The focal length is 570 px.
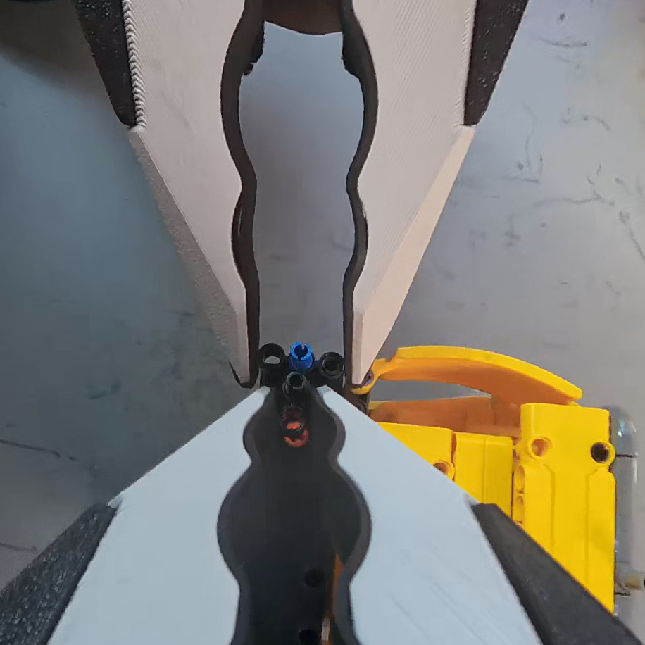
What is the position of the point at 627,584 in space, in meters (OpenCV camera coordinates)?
(0.080, 0.071, 0.139)

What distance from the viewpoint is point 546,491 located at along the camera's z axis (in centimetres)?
14.5

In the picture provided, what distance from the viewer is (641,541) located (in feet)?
0.797

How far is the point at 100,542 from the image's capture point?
0.080 metres

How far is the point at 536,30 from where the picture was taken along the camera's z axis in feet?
1.028

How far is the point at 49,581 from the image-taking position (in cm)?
7.2

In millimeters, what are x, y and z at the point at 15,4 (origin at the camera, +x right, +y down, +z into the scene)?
(-127, -121, 263)

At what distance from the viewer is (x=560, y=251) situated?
28.0 cm

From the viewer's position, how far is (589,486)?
0.146 metres

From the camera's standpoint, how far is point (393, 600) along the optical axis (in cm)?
7.1

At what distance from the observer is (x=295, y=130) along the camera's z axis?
0.893ft
